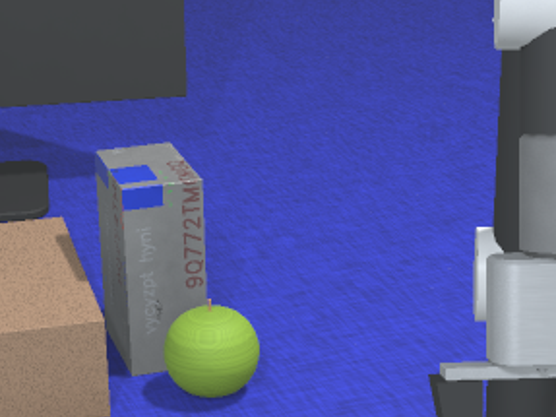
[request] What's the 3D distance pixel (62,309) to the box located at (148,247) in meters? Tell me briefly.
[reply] Around 0.09 meters, point to point.
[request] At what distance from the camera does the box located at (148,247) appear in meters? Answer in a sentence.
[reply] I'd say 1.28 meters.
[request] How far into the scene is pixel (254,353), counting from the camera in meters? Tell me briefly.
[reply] About 1.26 meters from the camera.
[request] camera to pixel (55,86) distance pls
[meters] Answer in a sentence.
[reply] That's 1.69 meters.
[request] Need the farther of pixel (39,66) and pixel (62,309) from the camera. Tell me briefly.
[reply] Pixel (39,66), I'd say.
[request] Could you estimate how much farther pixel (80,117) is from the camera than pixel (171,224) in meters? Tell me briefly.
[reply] Something like 0.71 meters.
